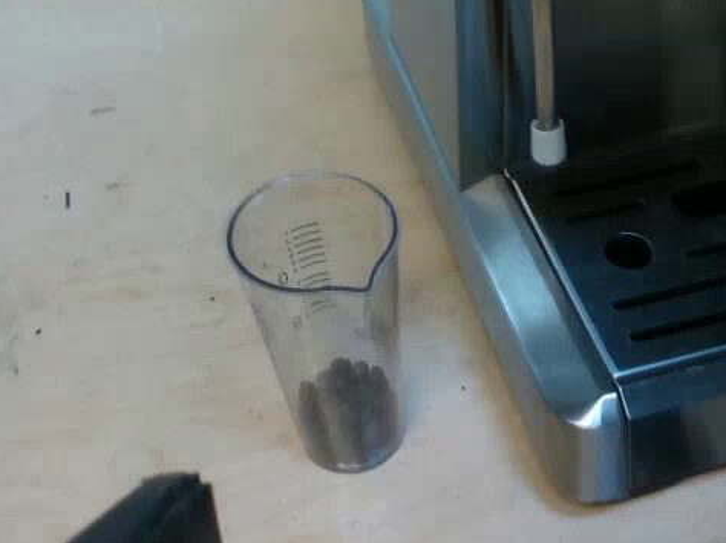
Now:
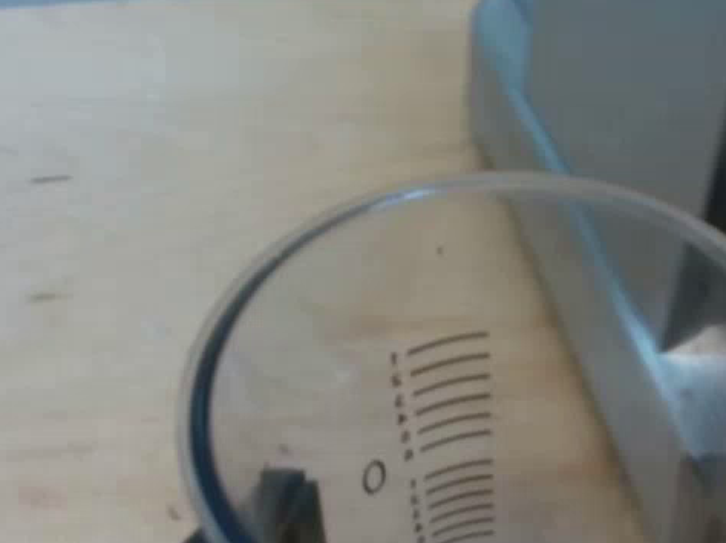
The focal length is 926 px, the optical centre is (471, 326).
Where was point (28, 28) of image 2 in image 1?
[59, 0]
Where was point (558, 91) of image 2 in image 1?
[407, 43]
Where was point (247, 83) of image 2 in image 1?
[218, 33]
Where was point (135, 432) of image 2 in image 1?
[182, 258]
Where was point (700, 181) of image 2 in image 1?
[458, 102]
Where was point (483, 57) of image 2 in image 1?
[371, 13]
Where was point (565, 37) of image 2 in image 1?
[407, 13]
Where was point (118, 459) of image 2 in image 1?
[176, 272]
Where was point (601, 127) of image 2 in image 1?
[425, 69]
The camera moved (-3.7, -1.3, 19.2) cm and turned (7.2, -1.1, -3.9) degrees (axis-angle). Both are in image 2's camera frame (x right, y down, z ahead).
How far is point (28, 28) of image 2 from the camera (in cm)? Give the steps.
Match in image 1: (59, 0)
Lens distortion: small
Corrected for the turn = (59, 0) rotated by (-7.2, 1.1, 3.9) degrees = (113, 103)
Shift in x = 113 − 28 = 85 px
Pixels from centre = 113 − 471 = -358 px
Depth = (focal length × move right − pixels from centre × move ahead) / shift = (926 × (-3.7) − (-358) × 19.2) / 85 = (-3426.2 − (-6873.6)) / 85 = 3447.4 / 85 = 40.6 cm
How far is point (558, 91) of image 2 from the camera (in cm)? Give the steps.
Match in image 1: (407, 43)
Lens distortion: small
Corrected for the turn = (407, 43) rotated by (-7.2, 1.1, 3.9) degrees = (441, 163)
Shift in x = 441 − 558 = -117 px
Pixels from centre = 441 − 471 = -30 px
Depth = (focal length × move right − pixels from centre × move ahead) / shift = (926 × (-3.7) − (-30) × 19.2) / (-117) = (-3426.2 − (-576)) / (-117) = -2850.2 / (-117) = 24.4 cm
